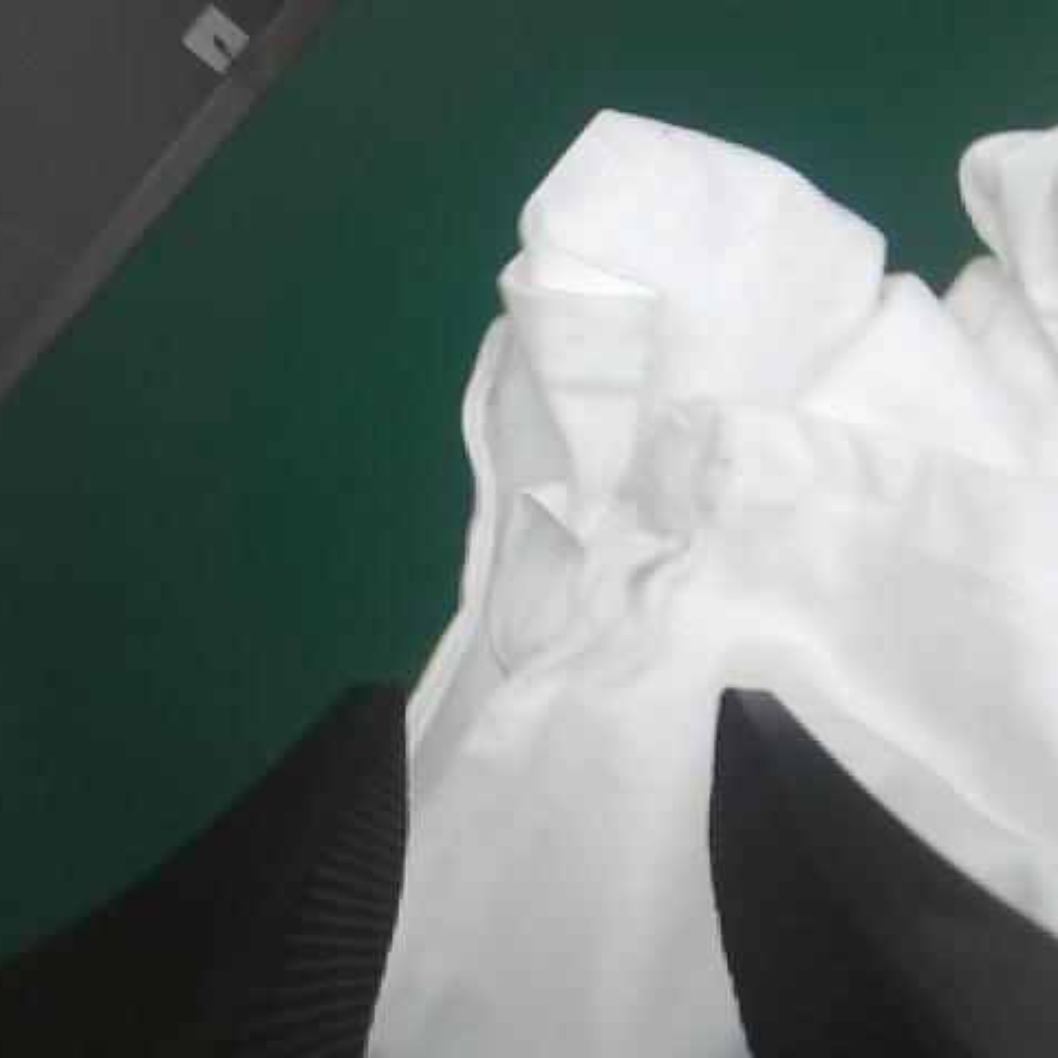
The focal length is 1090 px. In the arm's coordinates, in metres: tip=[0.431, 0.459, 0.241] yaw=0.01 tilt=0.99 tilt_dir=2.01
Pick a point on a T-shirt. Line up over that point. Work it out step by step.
T-shirt: at (836, 552)
Going straight down, the gripper lands at: (895, 913)
Error right in the image: about 0.001 m
Error up in the image: about 0.074 m
Image right, in the arm's axes = (cos(yaw), sin(yaw)) = (cos(0.01), sin(0.01)) = (1.000, 0.010)
Image up, in the arm's axes = (-sin(yaw), cos(yaw)) = (-0.010, 1.000)
Move = error right * image right + error up * image up = 0.001 * (1.000, 0.010) + 0.074 * (-0.010, 1.000) = (0.000, 0.074) m
Goal = tip + move = (0.431, 0.459) + (0.000, 0.074) = (0.431, 0.533) m
Distance to move = sqrt(0.000^2 + 0.074^2) = 0.074 m
Lined up before the move (within 0.02 m)? 0.074 >= 0.02, so no
